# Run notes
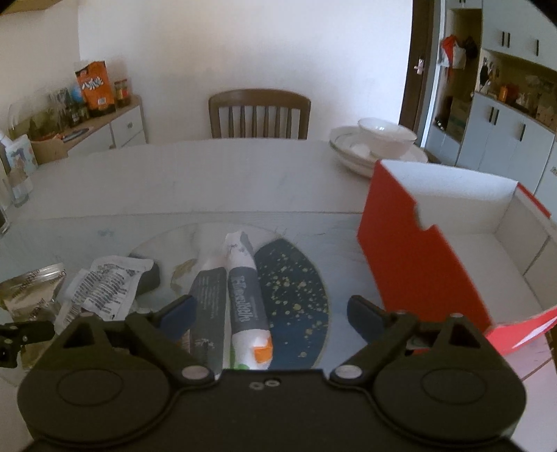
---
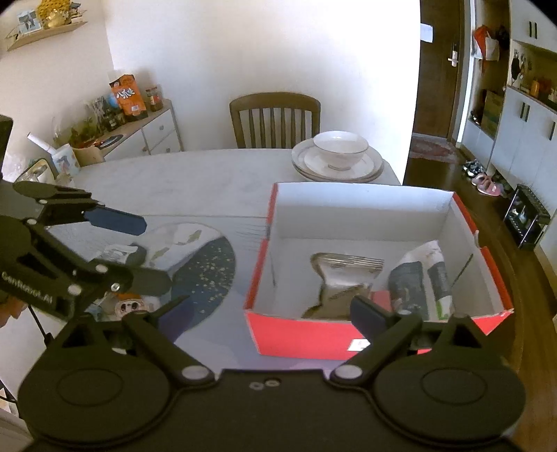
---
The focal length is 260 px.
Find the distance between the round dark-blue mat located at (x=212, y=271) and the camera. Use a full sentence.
The estimated depth of the round dark-blue mat located at (x=212, y=271) from the camera is 39.2 cm.

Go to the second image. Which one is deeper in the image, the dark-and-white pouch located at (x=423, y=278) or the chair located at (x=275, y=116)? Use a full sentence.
Of the chair located at (x=275, y=116) and the dark-and-white pouch located at (x=423, y=278), the one with the larger depth is the chair.

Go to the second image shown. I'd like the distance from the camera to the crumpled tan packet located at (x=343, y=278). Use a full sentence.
The crumpled tan packet located at (x=343, y=278) sits 28.8 cm from the camera.

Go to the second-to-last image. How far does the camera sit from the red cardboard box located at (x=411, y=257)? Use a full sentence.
The red cardboard box located at (x=411, y=257) has a depth from the camera of 19.3 cm.

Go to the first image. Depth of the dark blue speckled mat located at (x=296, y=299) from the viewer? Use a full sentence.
The estimated depth of the dark blue speckled mat located at (x=296, y=299) from the camera is 24.8 cm.

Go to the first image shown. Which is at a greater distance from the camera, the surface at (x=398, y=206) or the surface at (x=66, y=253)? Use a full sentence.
Measured from the camera, the farther of the surface at (x=398, y=206) and the surface at (x=66, y=253) is the surface at (x=66, y=253).

